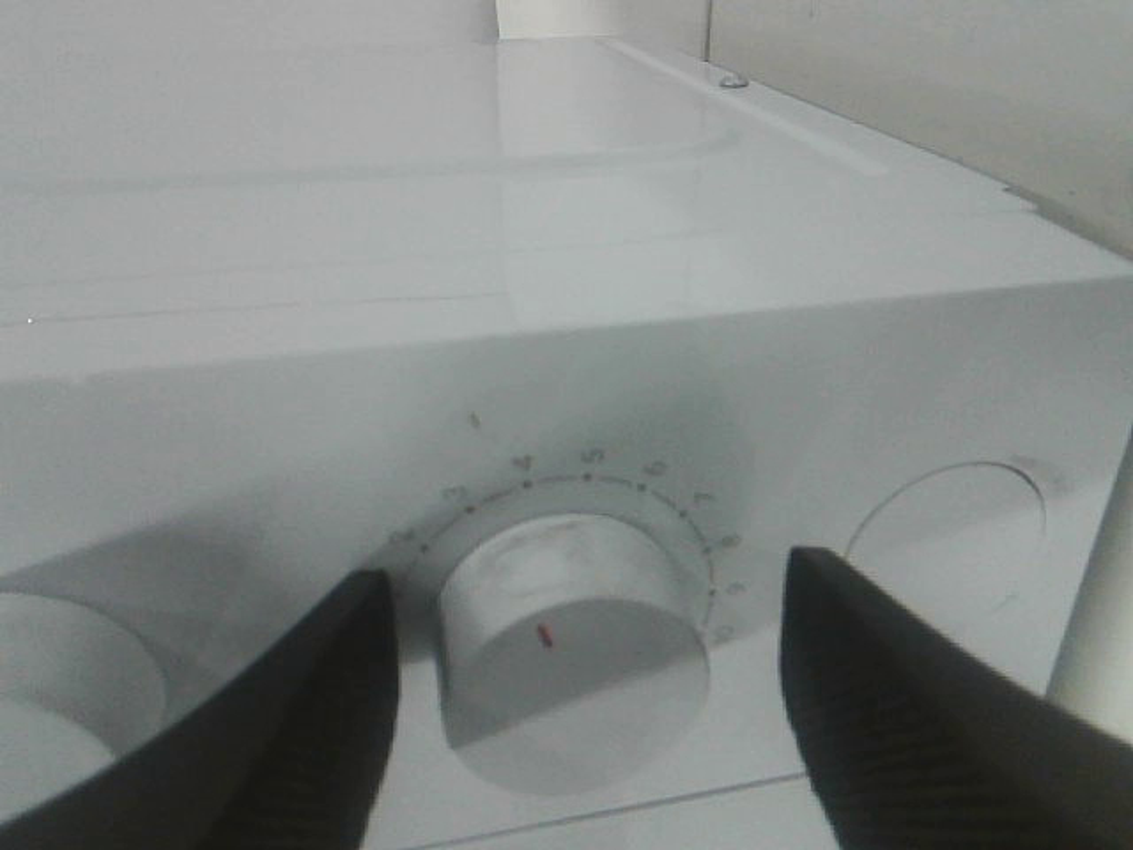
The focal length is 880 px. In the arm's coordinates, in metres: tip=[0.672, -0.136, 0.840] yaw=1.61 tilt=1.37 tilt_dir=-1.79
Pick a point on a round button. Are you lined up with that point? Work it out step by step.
Round button: pixel (967, 533)
Where the gripper would land if lowered straight down: (568, 623)
Offset right in the picture ≈ -0.006 m, after correcting for the viewing angle (in raw pixels, the point is right of the landing spot)
Offset up in the picture ≈ 0.008 m
Picture right, in the arm's axes = (cos(yaw), sin(yaw)) = (cos(1.61), sin(1.61)) = (-0.039, 0.999)
Picture up, in the arm's axes = (-sin(yaw), cos(yaw)) = (-0.999, -0.039)
Move = offset right × picture right + offset up × picture up = -0.006 × (-0.039, 0.999) + 0.008 × (-0.999, -0.039) = (-0.008, -0.006) m
Goal = tip + move = (0.672, -0.136) + (-0.008, -0.006) = (0.664, -0.142) m
Length of the move = √((-0.008)² + (-0.006)²) = 0.010 m
Lined up (within 0.02 m)? 0.010 < 0.02, so yes
